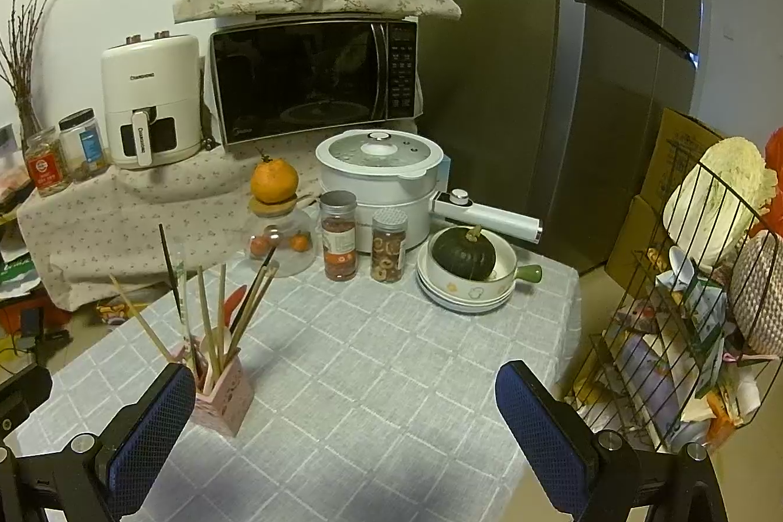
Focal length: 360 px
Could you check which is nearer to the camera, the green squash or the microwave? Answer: green squash
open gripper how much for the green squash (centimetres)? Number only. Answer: 9.9
